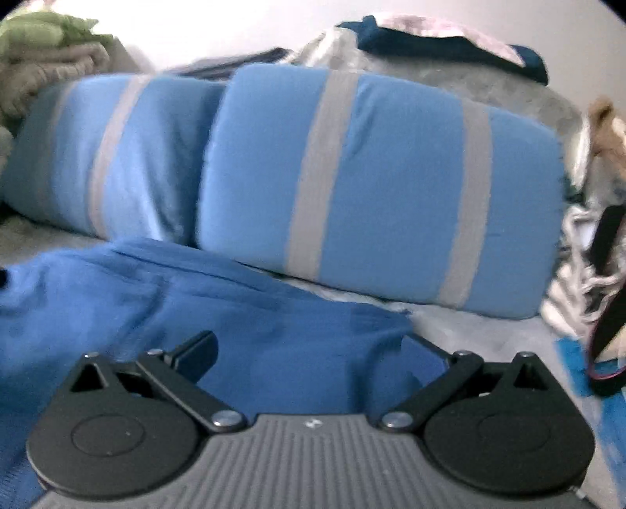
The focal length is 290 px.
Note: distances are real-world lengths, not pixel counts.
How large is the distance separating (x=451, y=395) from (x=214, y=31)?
94.7 cm

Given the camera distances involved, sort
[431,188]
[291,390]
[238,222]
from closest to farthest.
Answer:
[291,390]
[431,188]
[238,222]

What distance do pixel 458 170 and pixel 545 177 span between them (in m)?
0.161

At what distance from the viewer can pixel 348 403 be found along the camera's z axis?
182 millimetres

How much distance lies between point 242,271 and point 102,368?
24.6 centimetres

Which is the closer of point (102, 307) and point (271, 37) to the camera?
point (102, 307)

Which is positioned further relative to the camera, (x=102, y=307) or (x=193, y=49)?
(x=193, y=49)

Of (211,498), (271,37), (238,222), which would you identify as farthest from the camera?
(271,37)

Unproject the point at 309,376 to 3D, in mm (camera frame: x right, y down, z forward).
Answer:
(-1, 86, 206)

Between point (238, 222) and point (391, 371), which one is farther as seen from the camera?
point (238, 222)

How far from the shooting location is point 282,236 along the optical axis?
0.405 meters

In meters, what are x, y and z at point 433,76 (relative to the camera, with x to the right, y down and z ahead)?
(0.229, -0.348, 0.425)

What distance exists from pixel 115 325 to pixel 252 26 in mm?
798

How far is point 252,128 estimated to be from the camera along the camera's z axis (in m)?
0.394

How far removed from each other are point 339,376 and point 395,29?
0.529 meters

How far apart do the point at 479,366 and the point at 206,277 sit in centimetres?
27.7

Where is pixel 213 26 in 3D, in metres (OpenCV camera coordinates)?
(-0.285, -0.686, 0.600)

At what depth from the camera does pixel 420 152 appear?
356mm

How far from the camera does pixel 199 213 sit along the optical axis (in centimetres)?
43.9

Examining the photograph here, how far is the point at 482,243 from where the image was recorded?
358 mm

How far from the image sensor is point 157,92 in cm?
40.1

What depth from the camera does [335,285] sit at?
413 millimetres

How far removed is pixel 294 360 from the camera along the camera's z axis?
223 millimetres
